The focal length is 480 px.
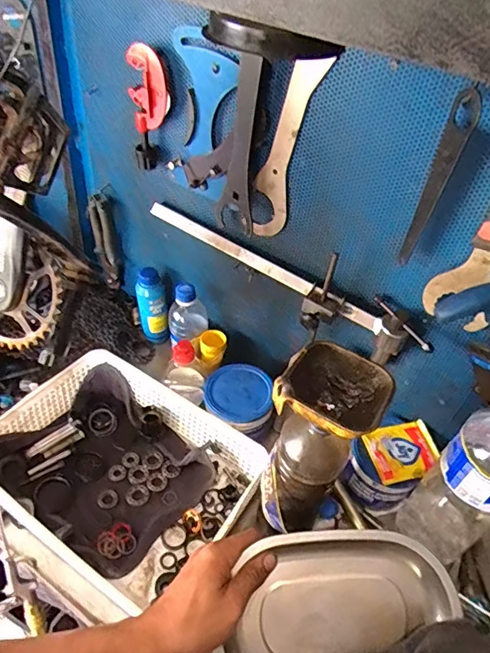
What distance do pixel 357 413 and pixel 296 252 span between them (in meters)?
0.255

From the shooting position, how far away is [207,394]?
0.703 meters

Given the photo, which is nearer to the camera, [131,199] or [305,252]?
[305,252]

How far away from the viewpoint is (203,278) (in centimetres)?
76.7

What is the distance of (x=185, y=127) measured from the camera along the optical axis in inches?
23.88

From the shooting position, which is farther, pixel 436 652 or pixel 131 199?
pixel 131 199

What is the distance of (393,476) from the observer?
62.0cm

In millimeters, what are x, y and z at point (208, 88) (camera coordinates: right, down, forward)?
(-43, -278, 560)

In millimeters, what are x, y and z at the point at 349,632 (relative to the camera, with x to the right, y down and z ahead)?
(99, 289, 452)

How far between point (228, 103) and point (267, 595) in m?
0.530

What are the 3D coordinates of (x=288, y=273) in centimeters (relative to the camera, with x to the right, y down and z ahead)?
(5.7, -7.0, 63.3)

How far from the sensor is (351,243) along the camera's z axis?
590 millimetres

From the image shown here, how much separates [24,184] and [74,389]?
0.357m

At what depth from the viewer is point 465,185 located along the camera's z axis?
1.559 feet

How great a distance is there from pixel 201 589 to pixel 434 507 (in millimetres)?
412

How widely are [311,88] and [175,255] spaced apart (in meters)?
0.355

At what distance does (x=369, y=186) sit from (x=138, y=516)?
0.510 metres

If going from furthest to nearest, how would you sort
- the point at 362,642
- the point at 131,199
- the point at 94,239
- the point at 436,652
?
1. the point at 94,239
2. the point at 131,199
3. the point at 362,642
4. the point at 436,652

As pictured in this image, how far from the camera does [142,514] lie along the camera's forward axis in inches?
25.19

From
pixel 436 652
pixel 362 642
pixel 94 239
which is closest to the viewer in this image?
pixel 436 652

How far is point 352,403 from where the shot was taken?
0.469 meters

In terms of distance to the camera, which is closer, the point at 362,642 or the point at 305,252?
the point at 362,642

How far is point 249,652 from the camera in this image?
442 mm
